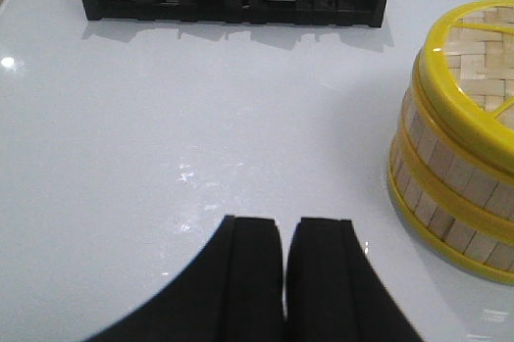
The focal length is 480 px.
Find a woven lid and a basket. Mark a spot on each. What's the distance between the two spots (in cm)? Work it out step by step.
Woven lid: at (508, 68), depth ≈ 36.3 cm
Basket: at (493, 166), depth ≈ 33.7 cm
Offset across the image ≈ 7.6 cm
Depth offset = 36.3 - 33.7 = 2.6 cm
Distance = √(offset across the image² + depth offset²) = √(7.6² + 2.6²) = 8.0 cm
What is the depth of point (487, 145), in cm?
33.2
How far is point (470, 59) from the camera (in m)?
0.375
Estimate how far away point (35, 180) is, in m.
0.467
